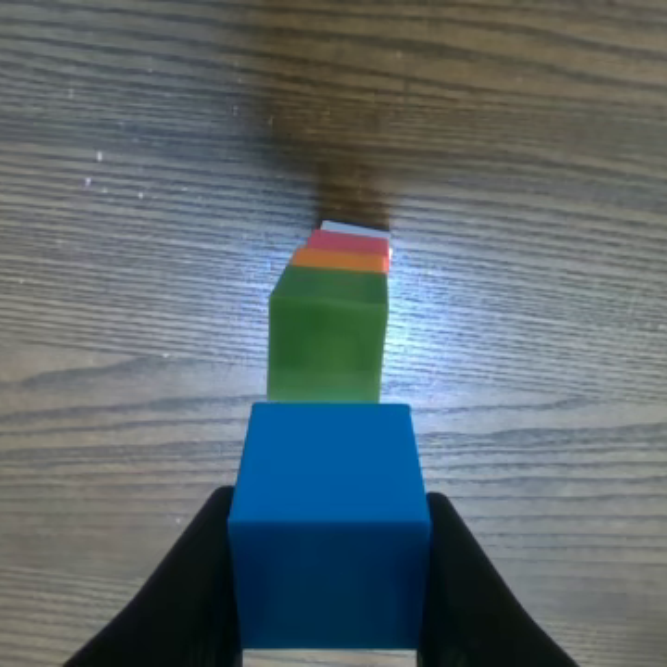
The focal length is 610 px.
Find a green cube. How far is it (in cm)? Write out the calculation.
Location: (327, 306)
Edges: (269, 333), (383, 336)
Span in the image = sqrt((383 - 269)**2 + (336 - 333)**2) = 114 px
True span ~ 2.5 cm
Depth = focal length * true span / span in the image = 610 * 2.5 / 114 = 13.4 cm
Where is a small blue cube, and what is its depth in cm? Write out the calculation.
Location: (327, 525)
Edges: (228, 525), (428, 525)
Span in the image = 428 - 228 = 200 px
True span ~ 2.5 cm
Depth = focal length * true span / span in the image = 610 * 2.5 / 200 = 7.6 cm
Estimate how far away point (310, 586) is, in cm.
7.9
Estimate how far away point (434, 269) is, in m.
0.23
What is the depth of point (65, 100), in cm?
22.0
